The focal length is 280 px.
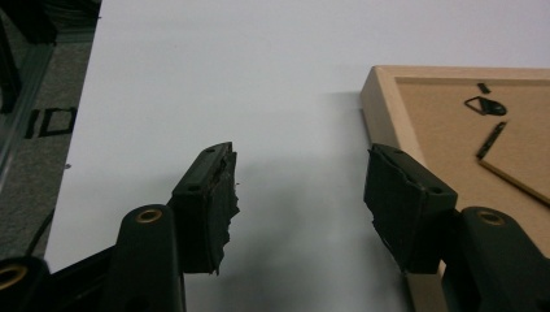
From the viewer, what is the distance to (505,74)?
14.4cm

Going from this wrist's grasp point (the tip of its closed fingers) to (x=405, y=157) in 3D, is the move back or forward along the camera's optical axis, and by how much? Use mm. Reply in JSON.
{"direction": "back", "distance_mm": 25}

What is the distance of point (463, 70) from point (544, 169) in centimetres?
5.8

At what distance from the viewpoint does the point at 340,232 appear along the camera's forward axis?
0.125 meters

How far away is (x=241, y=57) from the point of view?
0.591ft

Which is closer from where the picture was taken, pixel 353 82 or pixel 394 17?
pixel 353 82

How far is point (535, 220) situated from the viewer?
10.8cm

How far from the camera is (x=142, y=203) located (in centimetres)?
12.5

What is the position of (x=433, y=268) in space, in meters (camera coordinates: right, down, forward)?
(0.043, 0.030, 0.074)

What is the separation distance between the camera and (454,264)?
0.066 m

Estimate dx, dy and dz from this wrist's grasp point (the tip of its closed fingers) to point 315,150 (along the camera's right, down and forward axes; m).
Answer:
(0.011, -0.009, 0.035)

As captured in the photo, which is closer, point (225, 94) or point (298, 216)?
point (298, 216)

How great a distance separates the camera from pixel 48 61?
995 millimetres

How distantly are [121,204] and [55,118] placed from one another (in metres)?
0.978

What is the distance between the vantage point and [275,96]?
165 millimetres

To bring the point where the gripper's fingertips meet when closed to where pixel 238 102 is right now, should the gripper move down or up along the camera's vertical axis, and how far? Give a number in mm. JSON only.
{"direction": "up", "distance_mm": 37}

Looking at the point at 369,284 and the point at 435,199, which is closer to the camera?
the point at 435,199

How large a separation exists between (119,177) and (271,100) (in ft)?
0.290

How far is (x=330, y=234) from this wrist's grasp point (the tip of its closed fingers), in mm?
34

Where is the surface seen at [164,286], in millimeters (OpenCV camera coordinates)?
(-18, 22, 47)

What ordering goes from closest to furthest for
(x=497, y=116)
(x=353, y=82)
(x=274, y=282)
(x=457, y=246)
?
(x=457, y=246), (x=274, y=282), (x=497, y=116), (x=353, y=82)

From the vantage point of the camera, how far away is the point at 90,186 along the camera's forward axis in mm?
128

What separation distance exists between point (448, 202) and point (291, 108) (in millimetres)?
106

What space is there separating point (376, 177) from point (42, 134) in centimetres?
104.8

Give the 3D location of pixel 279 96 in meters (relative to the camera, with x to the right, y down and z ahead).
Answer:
(0.004, -0.034, 0.165)

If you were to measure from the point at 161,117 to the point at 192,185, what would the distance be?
3.63 inches

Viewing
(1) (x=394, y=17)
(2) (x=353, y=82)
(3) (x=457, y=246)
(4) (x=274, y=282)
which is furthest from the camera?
(1) (x=394, y=17)
